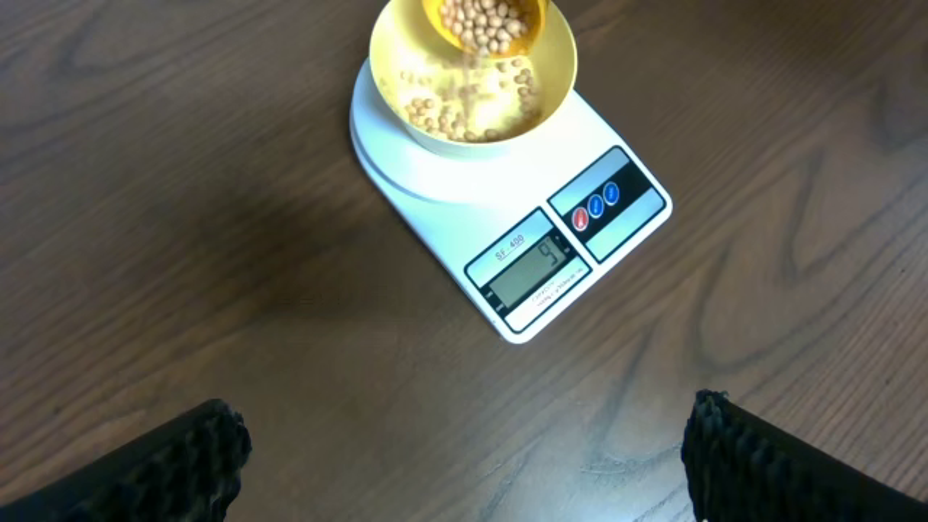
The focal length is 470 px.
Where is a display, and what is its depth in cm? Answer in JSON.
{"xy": [529, 270], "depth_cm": 30.5}
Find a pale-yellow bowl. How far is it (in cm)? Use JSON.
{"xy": [411, 48], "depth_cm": 29.9}
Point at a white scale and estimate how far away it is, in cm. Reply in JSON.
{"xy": [529, 218], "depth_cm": 31.1}
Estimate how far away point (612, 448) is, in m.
0.30
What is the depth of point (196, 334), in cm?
30.5
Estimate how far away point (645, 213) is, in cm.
32.0
